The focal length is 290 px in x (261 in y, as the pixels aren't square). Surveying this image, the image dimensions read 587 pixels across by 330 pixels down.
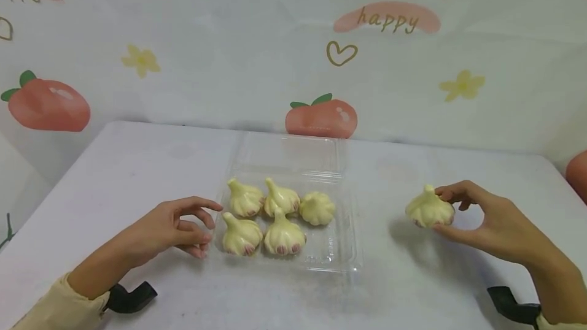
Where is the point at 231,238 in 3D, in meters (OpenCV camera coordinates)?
(-0.091, 0.120, 0.424)

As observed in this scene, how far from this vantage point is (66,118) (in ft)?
1.98

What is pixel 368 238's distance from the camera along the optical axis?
1.621 ft

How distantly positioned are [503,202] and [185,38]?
0.56 meters

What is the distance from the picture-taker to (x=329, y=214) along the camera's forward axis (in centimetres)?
47.6

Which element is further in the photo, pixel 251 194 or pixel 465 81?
pixel 465 81

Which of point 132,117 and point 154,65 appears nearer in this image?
point 154,65

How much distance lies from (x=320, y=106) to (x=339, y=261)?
32.9 centimetres

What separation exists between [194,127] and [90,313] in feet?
1.40

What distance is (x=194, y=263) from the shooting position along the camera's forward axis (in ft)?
1.45

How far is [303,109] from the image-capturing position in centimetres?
60.3

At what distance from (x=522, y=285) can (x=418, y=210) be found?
0.644ft

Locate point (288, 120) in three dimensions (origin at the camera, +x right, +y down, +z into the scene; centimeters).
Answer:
(-1.1, -11.0, 62.7)

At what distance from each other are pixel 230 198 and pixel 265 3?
0.35 meters

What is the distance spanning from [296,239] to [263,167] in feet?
0.66

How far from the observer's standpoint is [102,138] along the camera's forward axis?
60.0 centimetres

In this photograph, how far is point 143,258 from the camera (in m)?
0.36

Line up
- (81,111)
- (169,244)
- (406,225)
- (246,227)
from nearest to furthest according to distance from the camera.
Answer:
(169,244) < (246,227) < (406,225) < (81,111)

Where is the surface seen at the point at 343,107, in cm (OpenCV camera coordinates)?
(10.2, -13.4, 59.2)

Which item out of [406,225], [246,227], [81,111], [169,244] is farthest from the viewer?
[81,111]

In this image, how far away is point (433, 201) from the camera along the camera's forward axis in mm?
425

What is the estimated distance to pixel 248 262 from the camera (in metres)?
0.45

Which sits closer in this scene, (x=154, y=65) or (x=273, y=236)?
(x=273, y=236)
